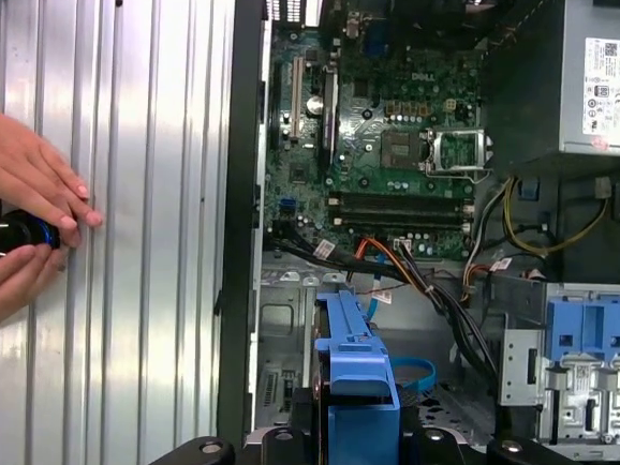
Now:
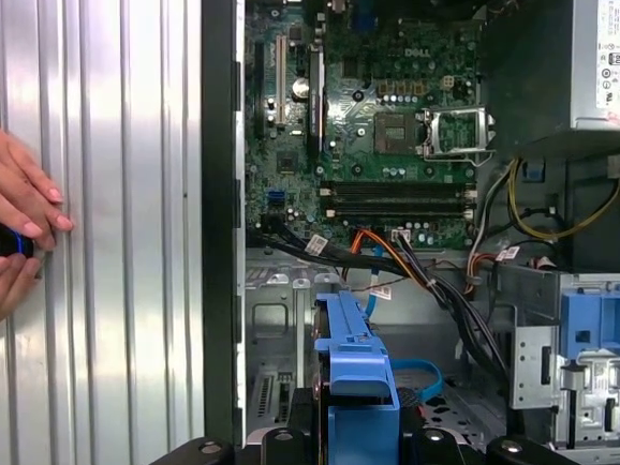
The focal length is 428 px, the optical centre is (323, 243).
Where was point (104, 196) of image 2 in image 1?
[127, 197]
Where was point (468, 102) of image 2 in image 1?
[468, 124]
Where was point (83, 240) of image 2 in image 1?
[105, 236]
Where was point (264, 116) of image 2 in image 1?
[279, 129]
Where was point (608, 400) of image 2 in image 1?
[589, 401]
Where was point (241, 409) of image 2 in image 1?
[252, 394]
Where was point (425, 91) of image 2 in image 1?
[429, 112]
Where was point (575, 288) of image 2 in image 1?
[560, 296]
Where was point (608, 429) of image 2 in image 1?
[589, 428]
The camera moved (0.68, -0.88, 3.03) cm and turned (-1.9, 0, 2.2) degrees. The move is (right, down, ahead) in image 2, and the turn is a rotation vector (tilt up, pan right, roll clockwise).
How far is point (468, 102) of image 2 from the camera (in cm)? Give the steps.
Match in image 1: (468, 124)
Lens distortion: small
Without the rotation = (468, 124) rotated by (1.9, 0, -2.2) degrees = (464, 103)
Parallax in x = 464 - 468 = -4 px, too small to triangulate
Estimated depth ≈ 43.9 cm
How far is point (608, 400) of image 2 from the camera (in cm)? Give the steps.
Match in image 1: (589, 401)
Lens distortion: small
Without the rotation = (589, 401) rotated by (1.9, 0, -2.2) degrees = (592, 375)
Parallax in y = 375 - 400 = -25 px
Pixels from centre = 375 - 243 = 132 px
Depth = (focal length * move down - pixels from centre * move ahead) / parallax = (428 * (-0.88) - 132 * 3.03) / (-25) = (-376.64 - 399.96) / (-25) = -776.6 / (-25) = 31.1 cm
